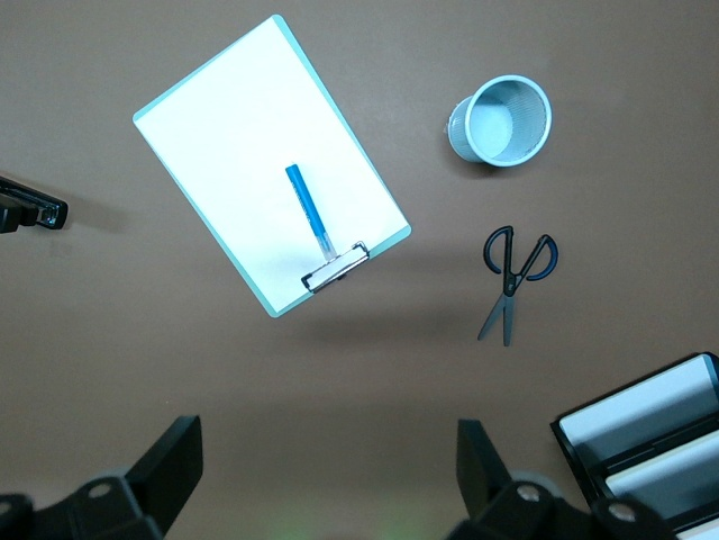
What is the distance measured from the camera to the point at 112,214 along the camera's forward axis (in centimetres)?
55.9

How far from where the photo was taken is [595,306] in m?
0.589

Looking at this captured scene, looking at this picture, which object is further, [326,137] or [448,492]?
[448,492]

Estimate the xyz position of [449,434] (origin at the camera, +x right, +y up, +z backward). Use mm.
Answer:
(127, -236, -629)

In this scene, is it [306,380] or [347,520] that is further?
[347,520]

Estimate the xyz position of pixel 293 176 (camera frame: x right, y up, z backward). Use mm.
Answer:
(-84, 118, -535)

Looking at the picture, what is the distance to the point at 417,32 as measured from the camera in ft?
1.695

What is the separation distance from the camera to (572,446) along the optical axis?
602 millimetres

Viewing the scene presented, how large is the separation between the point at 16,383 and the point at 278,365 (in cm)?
37.2

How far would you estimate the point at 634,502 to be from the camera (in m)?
0.099

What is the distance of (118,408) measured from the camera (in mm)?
617

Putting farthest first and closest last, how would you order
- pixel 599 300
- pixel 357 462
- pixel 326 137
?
pixel 357 462, pixel 599 300, pixel 326 137

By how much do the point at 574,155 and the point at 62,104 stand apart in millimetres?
642

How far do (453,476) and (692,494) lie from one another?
0.289m

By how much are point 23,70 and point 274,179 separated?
327 mm

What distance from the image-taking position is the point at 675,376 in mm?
590

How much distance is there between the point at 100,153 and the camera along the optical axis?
0.543m
